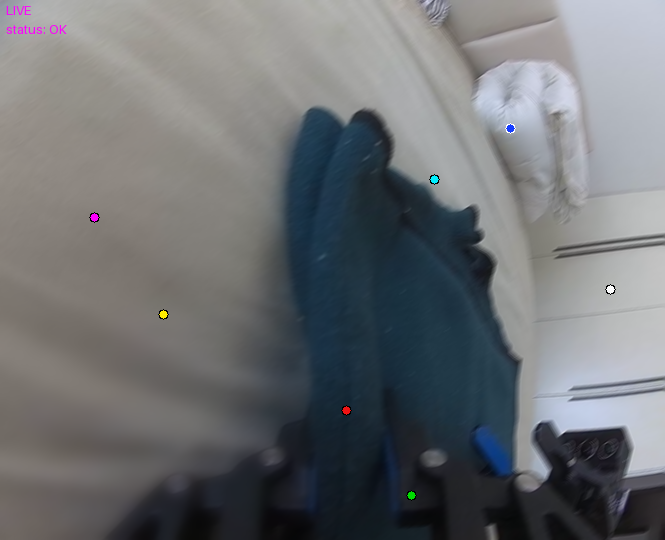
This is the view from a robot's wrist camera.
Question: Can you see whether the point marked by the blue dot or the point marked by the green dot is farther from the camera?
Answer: the point marked by the blue dot

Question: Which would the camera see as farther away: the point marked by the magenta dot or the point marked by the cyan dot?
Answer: the point marked by the cyan dot

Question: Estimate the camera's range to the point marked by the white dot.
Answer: ~57.4 inches

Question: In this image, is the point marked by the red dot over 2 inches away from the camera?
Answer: yes

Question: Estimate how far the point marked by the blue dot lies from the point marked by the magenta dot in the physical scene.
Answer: ~48.7 inches

